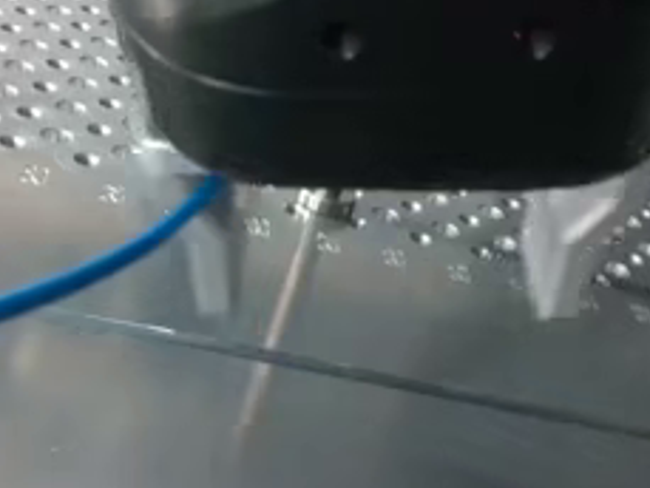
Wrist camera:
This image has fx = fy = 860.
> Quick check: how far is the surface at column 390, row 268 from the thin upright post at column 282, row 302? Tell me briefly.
About 4.1 centimetres.
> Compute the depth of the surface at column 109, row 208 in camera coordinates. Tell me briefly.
It's about 22.3 centimetres away.
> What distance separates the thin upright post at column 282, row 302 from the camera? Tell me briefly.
It's 21.2 centimetres away.
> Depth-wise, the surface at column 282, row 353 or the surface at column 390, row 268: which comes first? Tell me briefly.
The surface at column 282, row 353 is the nearer one.
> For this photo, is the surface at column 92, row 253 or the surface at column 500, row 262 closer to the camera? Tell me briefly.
Going with the surface at column 92, row 253.
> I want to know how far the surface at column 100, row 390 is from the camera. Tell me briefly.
The depth is 16.8 centimetres.
